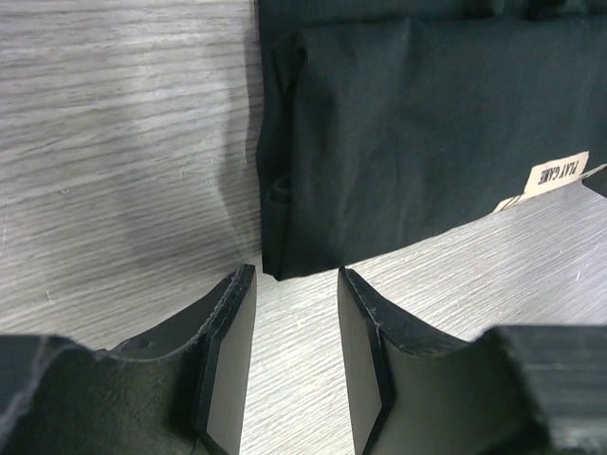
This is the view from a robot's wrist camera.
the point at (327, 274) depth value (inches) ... 7.0
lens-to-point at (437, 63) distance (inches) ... 5.8
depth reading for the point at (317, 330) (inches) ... 7.3
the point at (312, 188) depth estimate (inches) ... 5.4
